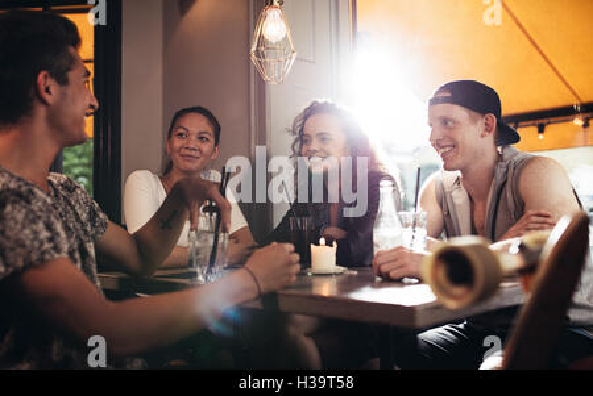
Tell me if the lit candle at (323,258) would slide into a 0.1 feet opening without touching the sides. No.
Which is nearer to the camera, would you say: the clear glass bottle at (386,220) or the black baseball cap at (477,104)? The clear glass bottle.
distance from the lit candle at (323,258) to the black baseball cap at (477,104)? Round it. 2 feet.
